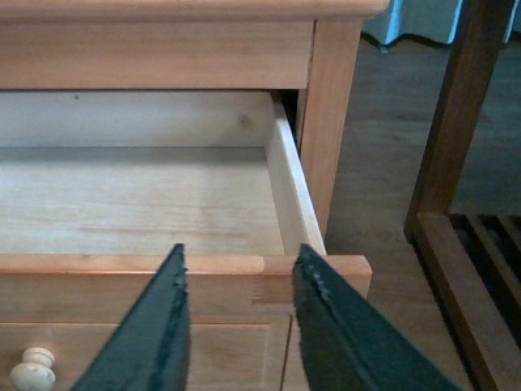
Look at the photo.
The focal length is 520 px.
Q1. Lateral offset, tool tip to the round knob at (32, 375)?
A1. left 3.8in

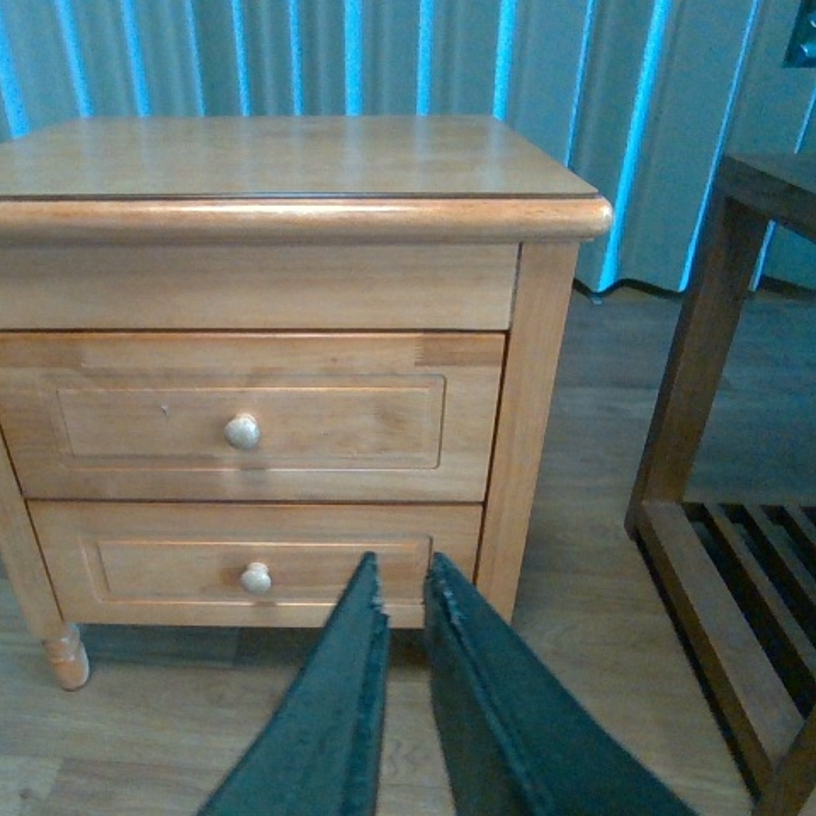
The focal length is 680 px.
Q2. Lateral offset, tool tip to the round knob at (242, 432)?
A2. left 2.9in

